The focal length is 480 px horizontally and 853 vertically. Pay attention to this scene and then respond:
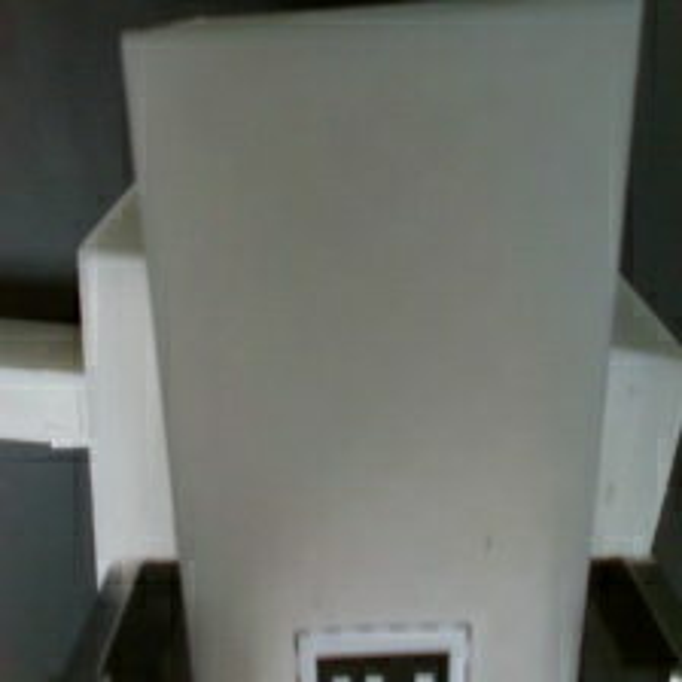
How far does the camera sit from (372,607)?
0.253 ft

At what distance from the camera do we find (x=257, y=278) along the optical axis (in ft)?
0.221

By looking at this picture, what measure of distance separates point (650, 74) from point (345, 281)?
8.21 inches

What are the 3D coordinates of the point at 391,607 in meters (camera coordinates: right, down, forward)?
(0.007, 0.025, 0.077)

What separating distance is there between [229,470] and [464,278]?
0.125 ft

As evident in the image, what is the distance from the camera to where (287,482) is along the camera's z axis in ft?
0.239

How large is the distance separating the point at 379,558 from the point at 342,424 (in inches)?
0.56

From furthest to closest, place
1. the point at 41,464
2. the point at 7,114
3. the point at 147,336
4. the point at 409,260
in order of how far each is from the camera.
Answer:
the point at 41,464
the point at 7,114
the point at 147,336
the point at 409,260

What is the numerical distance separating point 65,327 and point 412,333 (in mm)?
219

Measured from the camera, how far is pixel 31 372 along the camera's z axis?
218 mm

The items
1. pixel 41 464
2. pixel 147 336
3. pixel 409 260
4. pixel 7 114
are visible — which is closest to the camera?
pixel 409 260

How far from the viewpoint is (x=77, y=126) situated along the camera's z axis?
0.218 m

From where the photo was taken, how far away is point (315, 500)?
0.073 meters

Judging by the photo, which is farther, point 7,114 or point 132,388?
point 7,114

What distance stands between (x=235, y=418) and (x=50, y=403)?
0.193 m

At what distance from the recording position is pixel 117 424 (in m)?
0.099

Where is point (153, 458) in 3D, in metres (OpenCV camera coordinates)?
(-0.040, 0.014, 0.100)

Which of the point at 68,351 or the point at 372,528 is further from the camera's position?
the point at 68,351

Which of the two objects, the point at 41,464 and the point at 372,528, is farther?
the point at 41,464

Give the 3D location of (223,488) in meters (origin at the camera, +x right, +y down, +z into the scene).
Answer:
(-0.019, 0.013, 0.073)

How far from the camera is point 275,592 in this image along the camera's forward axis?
7.6 centimetres

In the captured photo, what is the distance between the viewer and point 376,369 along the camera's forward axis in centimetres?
7.0
